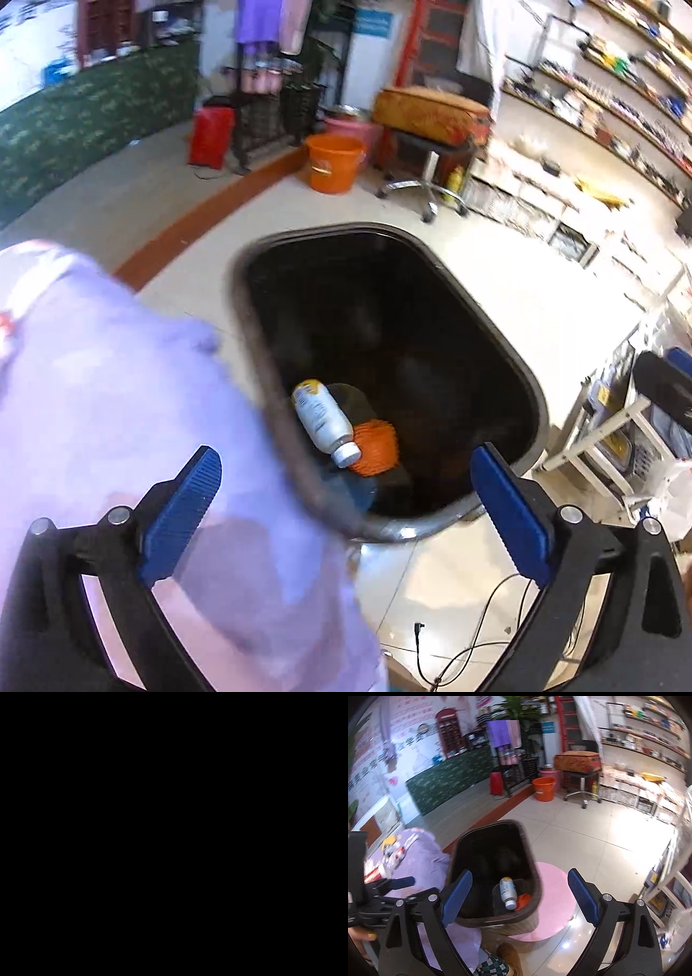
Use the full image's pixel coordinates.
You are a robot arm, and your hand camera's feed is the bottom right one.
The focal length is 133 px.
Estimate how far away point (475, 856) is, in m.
0.44
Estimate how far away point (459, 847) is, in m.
0.37
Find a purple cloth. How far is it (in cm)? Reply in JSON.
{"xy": [419, 859], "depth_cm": 27.2}
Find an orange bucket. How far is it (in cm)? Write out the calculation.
Pixel: (543, 788)
Endpoints: (534, 790), (554, 788)
Size in pixels = √((554 - 534)² + (790 - 788)²) = 20 px
Real size ≈ 24.9 cm
Depth = focal length · real size / size in pixels = 133 · 24.9 / 20 = 165.6 cm
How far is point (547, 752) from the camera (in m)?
1.88
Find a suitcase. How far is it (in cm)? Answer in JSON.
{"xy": [577, 760], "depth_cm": 111.3}
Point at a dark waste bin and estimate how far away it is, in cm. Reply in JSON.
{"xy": [537, 890], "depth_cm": 22.1}
